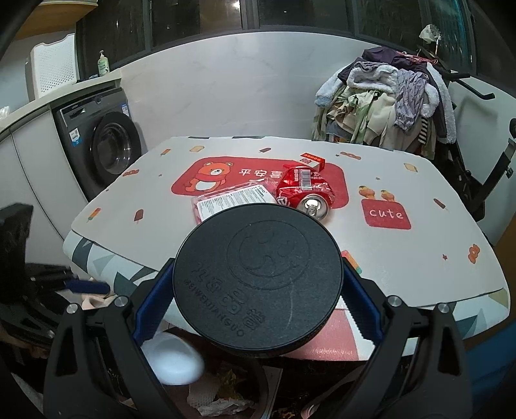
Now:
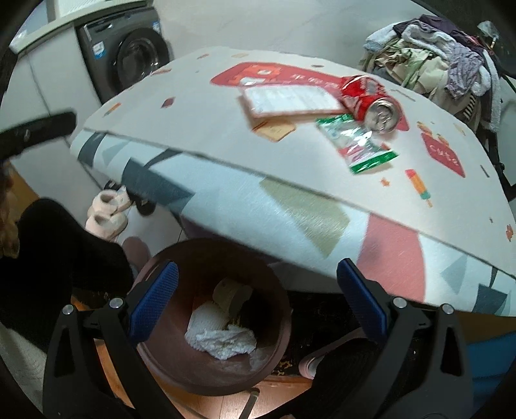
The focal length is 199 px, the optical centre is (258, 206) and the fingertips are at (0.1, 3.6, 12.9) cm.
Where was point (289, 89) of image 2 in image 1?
[232, 197]
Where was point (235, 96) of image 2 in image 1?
[190, 210]
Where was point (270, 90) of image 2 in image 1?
[217, 201]
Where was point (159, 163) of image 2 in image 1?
[140, 279]
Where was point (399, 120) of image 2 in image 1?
[330, 204]
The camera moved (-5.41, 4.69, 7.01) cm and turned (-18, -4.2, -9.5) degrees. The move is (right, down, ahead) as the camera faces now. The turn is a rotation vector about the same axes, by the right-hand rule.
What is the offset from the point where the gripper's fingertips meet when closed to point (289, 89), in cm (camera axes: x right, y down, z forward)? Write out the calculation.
Match in image 1: (232, 197)
Lens distortion: too large to triangulate
Depth ≈ 26.3 cm
Right of the camera ≈ 4.7 cm
Down from the camera ≈ -17.9 cm
Offset = (right, down, depth) - fingertips = (4.7, -17.9, 26.3) - (0.1, 3.6, 12.9) = (4.6, -21.5, 13.4) cm
Between the fingers? no
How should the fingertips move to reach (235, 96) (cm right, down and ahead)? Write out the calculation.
Match in image 1: (190, 210)
Lens distortion: too large to triangulate
Depth ≈ 27.6 cm
Right of the camera ≈ -3.6 cm
Down from the camera ≈ -17.2 cm
Offset = (right, down, depth) - fingertips = (-3.6, -17.2, 27.6) - (0.1, 3.6, 12.9) = (-3.7, -20.8, 14.7) cm
Between the fingers? no
